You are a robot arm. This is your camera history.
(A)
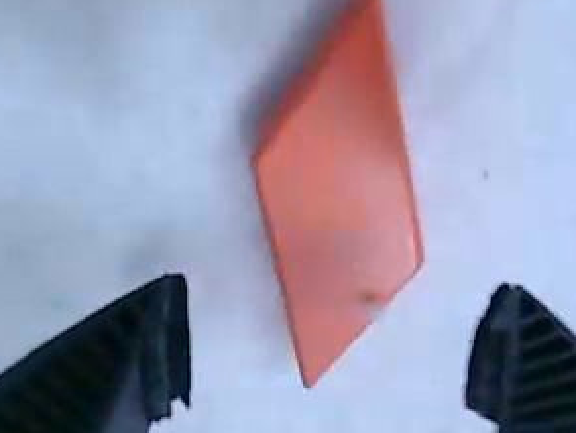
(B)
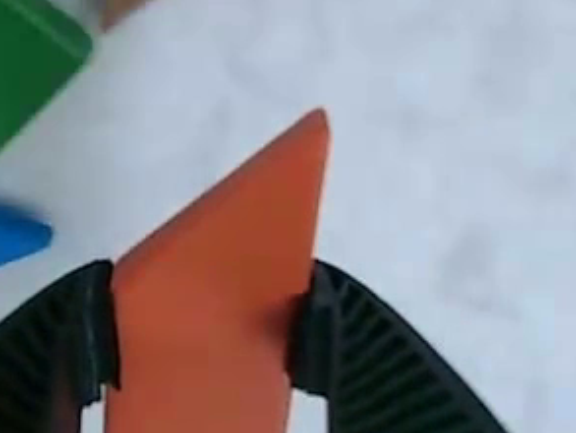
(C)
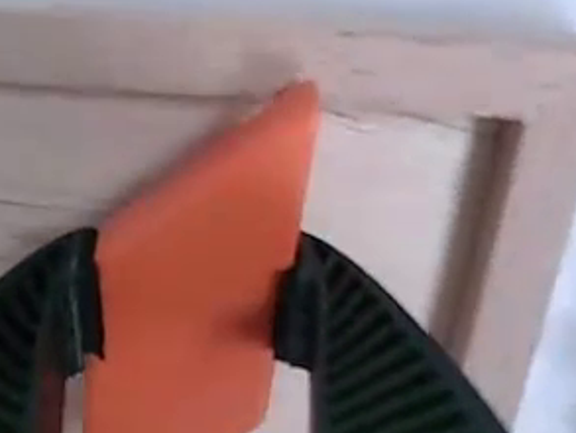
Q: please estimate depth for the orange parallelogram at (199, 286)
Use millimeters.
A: approx. 127 mm
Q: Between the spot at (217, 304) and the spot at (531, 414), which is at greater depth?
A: the spot at (531, 414)
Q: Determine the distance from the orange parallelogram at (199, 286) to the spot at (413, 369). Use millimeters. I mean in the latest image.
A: approx. 35 mm
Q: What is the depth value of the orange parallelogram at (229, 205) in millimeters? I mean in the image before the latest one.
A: approx. 117 mm
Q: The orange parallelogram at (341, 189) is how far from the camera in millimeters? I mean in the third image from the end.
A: approx. 163 mm
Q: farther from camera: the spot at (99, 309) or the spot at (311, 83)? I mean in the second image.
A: the spot at (311, 83)
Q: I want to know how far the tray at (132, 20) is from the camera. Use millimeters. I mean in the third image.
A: approx. 122 mm
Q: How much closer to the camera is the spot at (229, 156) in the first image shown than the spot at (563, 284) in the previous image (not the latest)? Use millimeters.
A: 40 mm
